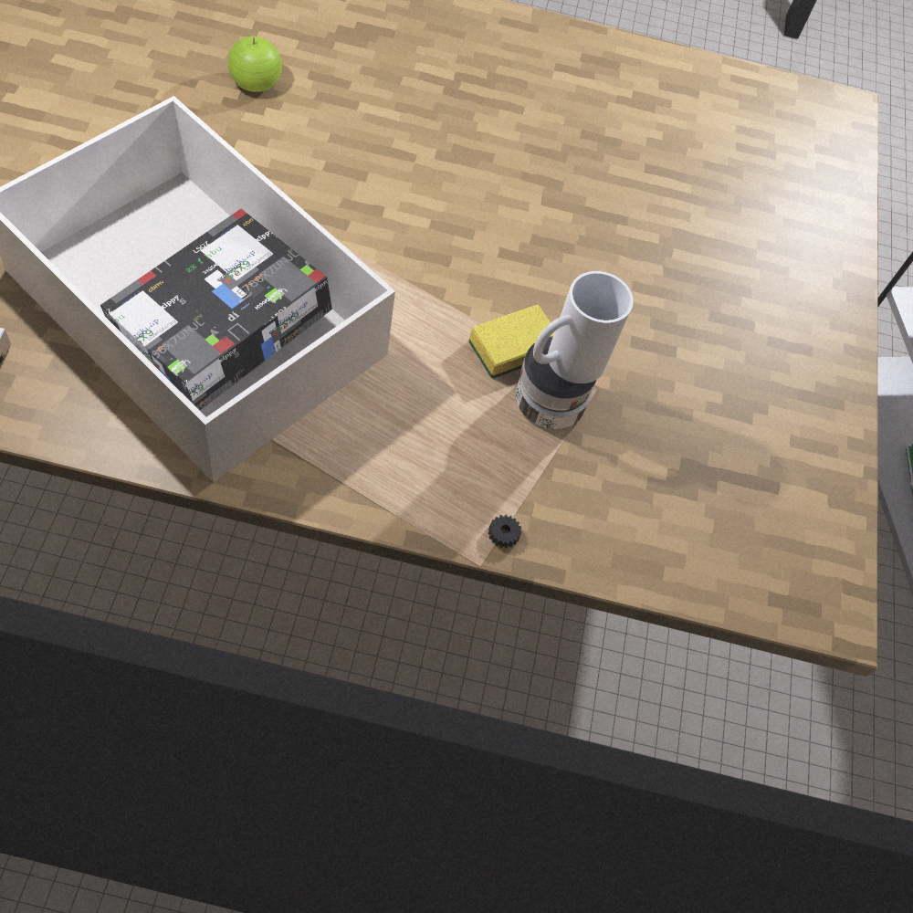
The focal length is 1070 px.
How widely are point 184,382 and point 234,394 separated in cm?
10.3

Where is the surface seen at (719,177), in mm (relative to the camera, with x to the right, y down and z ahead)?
(368, -390, 1488)

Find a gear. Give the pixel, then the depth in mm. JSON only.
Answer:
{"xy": [504, 537], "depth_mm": 1150}

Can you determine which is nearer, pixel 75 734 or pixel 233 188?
pixel 75 734

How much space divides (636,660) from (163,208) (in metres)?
1.056

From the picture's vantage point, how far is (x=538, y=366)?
1.197 m

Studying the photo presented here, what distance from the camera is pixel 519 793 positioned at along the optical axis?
67.9cm

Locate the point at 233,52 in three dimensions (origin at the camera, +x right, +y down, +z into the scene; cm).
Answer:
(-29.5, -53.4, 140.9)

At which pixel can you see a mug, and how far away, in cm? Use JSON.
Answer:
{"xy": [584, 334], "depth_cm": 111.8}

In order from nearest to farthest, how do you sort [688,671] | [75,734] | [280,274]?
[75,734] < [280,274] < [688,671]

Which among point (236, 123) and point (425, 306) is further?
point (236, 123)

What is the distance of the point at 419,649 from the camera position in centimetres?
177.2

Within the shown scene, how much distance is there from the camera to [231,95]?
1.446 metres

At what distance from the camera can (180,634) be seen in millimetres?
1732

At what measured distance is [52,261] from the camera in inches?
49.84

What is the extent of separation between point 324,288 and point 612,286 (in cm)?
31.8

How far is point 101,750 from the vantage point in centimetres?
82.6

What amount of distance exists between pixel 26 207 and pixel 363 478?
0.491 m

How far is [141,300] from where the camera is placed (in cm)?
116.4
